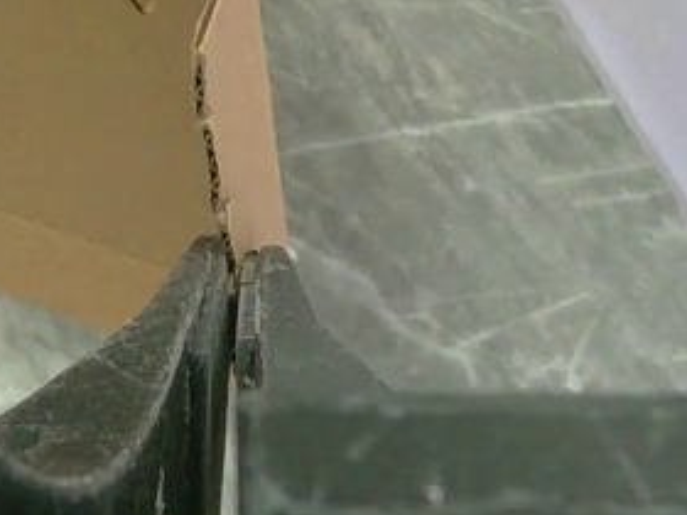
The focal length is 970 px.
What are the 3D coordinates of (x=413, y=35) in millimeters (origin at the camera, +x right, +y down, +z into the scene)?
(40, -128, 550)

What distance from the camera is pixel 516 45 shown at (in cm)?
58.3

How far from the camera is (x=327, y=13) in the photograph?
1.727 feet

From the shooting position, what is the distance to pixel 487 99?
22.09 inches

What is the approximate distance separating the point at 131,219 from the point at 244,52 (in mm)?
83

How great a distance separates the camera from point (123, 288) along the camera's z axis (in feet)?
0.806

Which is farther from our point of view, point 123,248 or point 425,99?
point 425,99

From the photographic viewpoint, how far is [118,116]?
19.9cm

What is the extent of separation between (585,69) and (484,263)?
159 millimetres

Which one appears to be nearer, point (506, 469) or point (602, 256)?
point (506, 469)

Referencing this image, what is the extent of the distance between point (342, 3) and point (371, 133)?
0.078 metres

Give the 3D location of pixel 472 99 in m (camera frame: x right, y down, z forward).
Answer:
(0.074, -0.092, 0.556)

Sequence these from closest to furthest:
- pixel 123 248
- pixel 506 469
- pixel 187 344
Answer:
pixel 506 469 → pixel 187 344 → pixel 123 248

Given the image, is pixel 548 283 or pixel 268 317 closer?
pixel 268 317

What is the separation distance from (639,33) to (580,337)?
19.6 cm

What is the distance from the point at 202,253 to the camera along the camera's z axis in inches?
5.57

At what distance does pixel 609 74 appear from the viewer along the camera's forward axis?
0.611 metres

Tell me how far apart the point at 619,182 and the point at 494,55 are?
0.108 metres

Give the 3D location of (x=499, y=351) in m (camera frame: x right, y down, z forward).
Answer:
(0.080, 0.048, 0.519)

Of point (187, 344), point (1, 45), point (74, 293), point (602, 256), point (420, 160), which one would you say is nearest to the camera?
point (187, 344)

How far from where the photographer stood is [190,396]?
3.70 inches

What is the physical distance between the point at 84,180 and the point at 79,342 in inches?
8.50

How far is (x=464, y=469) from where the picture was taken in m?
0.034
